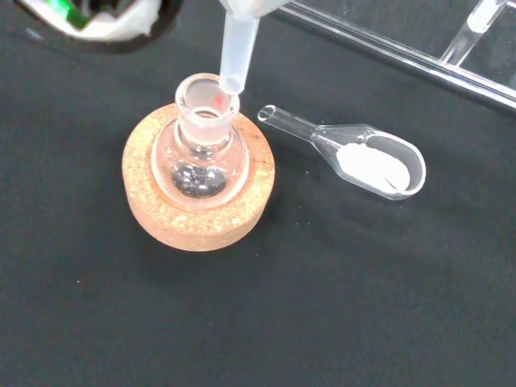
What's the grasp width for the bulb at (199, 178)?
0.045 m
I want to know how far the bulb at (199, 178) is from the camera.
0.279 m
